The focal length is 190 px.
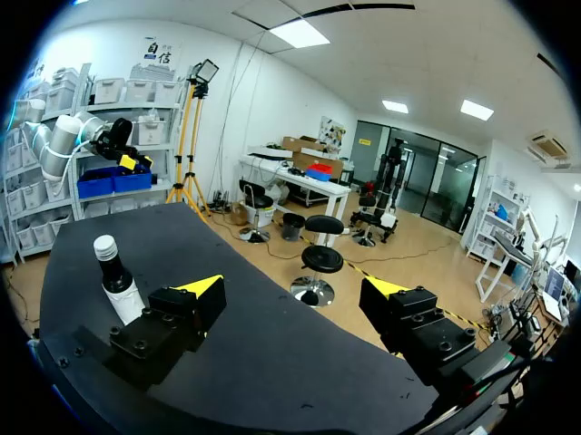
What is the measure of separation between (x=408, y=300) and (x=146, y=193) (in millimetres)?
2298

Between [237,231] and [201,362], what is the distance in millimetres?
1934

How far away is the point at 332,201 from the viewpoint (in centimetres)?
173.1

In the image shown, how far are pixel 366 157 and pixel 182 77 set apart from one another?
4407mm

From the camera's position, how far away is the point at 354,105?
12.866 feet

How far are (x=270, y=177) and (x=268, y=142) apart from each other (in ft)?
1.810

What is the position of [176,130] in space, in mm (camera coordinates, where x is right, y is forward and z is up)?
(-1125, 1424, 808)

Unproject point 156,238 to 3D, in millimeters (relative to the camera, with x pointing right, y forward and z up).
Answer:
(-461, 510, -75)

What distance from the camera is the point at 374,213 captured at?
8.768 feet

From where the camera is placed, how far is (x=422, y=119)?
3.059 m

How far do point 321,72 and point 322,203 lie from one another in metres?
2.409

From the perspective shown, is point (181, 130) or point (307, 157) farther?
point (307, 157)

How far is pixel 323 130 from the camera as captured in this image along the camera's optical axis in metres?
3.631

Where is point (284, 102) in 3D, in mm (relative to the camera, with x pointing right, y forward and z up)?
(-175, 2690, 1824)

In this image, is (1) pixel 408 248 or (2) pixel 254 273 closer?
(2) pixel 254 273

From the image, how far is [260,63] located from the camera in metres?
2.068

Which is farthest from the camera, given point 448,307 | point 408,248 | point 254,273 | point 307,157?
point 307,157

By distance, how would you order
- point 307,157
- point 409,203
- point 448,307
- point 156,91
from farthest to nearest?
point 409,203
point 307,157
point 448,307
point 156,91

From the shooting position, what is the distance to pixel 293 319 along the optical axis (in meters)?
0.369

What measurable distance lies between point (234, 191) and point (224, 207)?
28.3cm

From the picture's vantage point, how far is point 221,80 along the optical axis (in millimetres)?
1827

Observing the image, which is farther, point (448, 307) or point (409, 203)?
point (409, 203)

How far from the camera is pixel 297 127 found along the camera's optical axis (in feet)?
10.201
